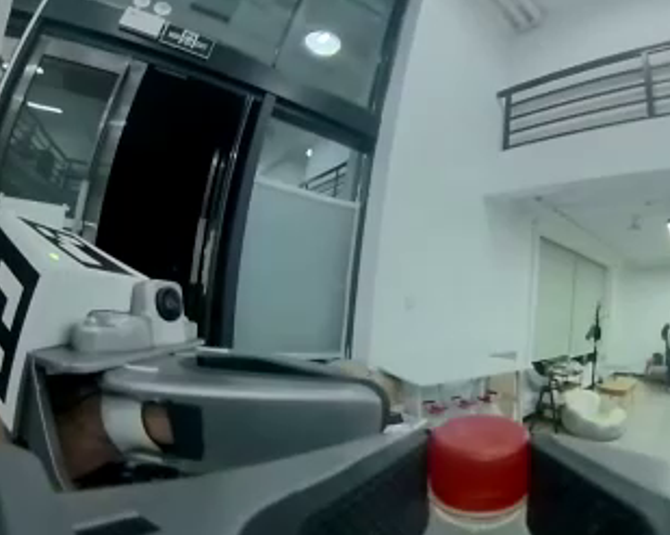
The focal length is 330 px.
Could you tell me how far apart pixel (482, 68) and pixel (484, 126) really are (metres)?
0.712 metres
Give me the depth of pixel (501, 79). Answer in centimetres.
316.0 centimetres
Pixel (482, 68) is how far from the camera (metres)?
3.009 metres
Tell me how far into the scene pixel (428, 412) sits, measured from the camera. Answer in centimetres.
212.5 centimetres
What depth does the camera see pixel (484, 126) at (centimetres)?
303.3 centimetres
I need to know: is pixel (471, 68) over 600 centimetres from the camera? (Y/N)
N
